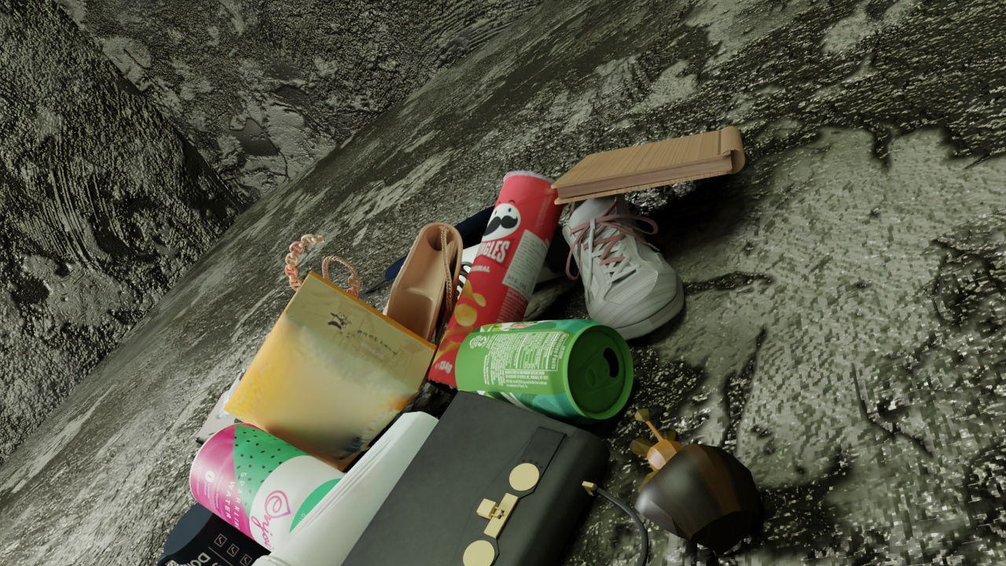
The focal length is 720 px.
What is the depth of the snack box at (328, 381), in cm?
72.5
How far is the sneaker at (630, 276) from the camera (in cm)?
69.1
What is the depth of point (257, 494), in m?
0.636
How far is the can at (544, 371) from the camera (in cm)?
60.6
